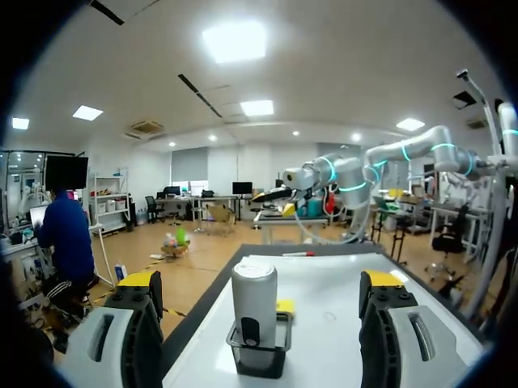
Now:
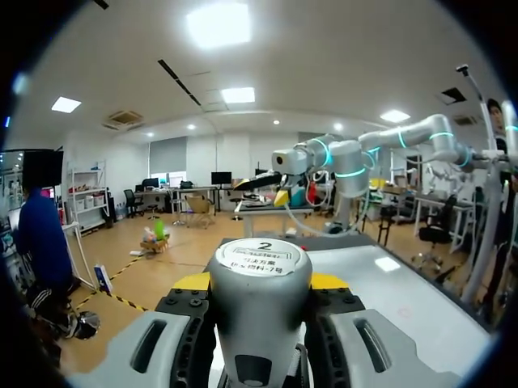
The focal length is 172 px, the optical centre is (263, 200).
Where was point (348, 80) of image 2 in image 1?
[362, 90]
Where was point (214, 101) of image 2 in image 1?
[234, 113]
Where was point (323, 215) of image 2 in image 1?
[341, 225]
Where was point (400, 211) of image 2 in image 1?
[416, 221]
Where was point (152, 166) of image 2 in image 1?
[174, 174]
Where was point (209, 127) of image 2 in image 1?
[230, 138]
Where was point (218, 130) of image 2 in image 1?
[239, 141]
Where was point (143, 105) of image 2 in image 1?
[165, 116]
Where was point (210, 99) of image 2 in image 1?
[231, 111]
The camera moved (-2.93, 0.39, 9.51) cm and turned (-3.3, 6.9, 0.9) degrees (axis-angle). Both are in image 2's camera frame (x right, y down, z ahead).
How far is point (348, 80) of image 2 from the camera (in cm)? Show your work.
In image 1: (362, 90)
Lens distortion: too large to triangulate
Depth ≈ 200.5 cm
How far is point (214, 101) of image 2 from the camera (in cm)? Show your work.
In image 1: (234, 113)
Lens distortion: too large to triangulate
Depth ≈ 298.4 cm
